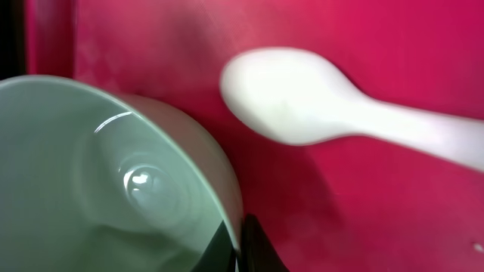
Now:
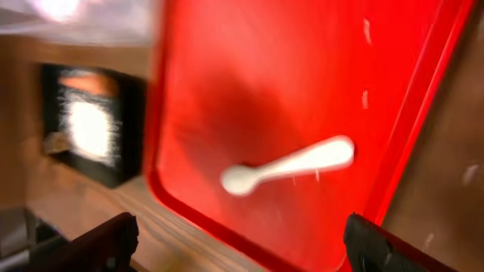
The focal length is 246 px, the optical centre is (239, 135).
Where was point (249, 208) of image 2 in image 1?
out of view
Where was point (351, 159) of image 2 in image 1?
out of view
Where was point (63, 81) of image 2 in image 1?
out of view
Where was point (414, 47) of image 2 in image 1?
out of view
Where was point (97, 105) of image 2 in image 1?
out of view
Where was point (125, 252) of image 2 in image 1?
on the gripper
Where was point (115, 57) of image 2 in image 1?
out of view
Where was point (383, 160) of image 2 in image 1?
out of view
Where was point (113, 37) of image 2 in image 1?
out of view
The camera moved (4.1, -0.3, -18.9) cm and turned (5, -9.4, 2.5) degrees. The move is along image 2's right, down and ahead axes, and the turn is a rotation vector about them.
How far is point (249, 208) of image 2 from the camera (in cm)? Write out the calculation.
Same point in image 1: out of view, so can't triangulate
Depth by eye ≈ 29.1 cm
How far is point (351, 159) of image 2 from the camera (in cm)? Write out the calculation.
Same point in image 1: out of view, so can't triangulate
Depth by eye ≈ 22.3 cm
